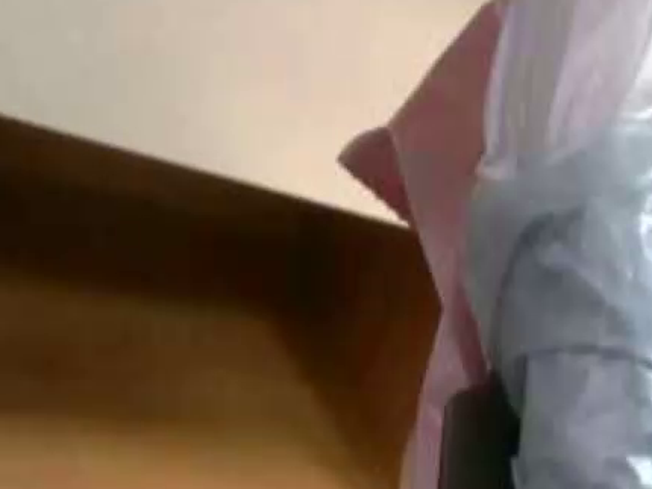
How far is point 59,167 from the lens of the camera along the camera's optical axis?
69.0 cm

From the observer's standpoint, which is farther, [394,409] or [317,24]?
[394,409]

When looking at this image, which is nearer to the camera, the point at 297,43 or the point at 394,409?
the point at 297,43

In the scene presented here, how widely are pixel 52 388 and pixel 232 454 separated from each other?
0.400 feet

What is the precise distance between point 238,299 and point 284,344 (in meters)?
0.05

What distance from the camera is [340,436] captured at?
0.62 metres

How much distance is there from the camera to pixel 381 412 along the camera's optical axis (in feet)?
2.03

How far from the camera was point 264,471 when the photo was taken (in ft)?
1.84

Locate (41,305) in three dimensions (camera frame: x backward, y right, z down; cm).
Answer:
(-58.8, -19.9, 3.5)

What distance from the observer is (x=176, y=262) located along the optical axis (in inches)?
26.88

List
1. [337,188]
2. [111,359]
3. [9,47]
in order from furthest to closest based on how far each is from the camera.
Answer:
[111,359] → [337,188] → [9,47]

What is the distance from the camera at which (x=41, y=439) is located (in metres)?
0.51

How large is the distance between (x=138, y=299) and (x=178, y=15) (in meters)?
0.35

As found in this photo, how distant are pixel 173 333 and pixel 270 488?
130 mm

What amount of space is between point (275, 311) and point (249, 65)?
0.38 m

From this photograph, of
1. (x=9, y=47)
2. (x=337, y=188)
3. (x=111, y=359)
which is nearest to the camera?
(x=9, y=47)

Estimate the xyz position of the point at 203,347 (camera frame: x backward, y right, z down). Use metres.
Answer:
(-0.625, -0.094, 0.063)

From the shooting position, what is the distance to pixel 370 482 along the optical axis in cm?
59.4

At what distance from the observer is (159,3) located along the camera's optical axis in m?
0.31

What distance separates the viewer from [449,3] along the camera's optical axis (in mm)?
341

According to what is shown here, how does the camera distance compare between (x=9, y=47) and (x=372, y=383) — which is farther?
(x=372, y=383)

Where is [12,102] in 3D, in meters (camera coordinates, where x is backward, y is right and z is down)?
(-0.317, -0.115, -0.039)

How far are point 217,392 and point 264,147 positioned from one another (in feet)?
0.90
